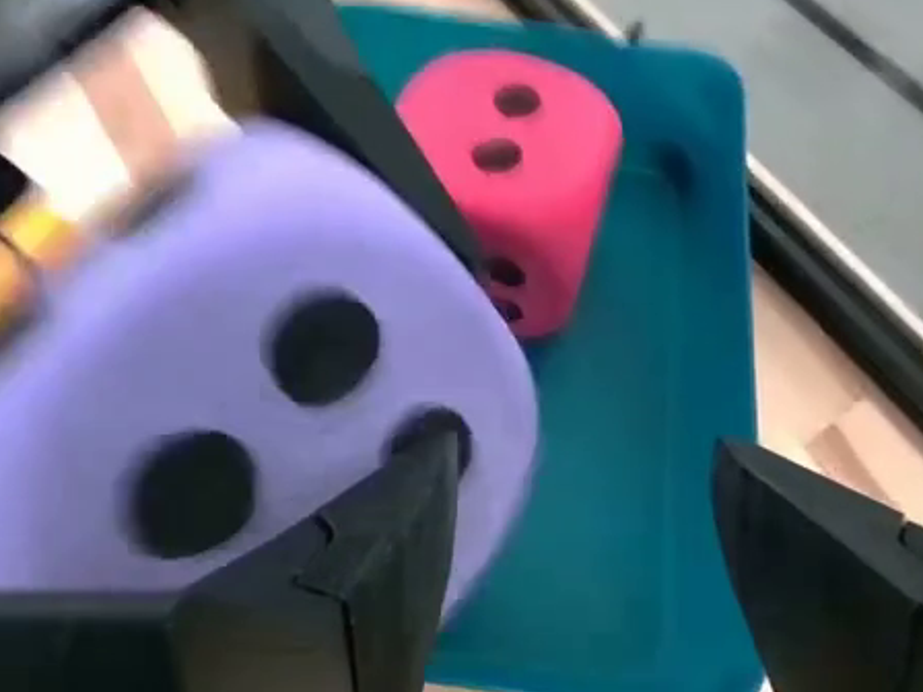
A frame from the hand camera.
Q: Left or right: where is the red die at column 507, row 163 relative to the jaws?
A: The answer is left.
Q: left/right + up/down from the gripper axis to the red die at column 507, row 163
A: It's 1.6 centimeters to the left and 3.4 centimeters up.
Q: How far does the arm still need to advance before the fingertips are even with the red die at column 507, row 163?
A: Approx. 14.6 centimeters.
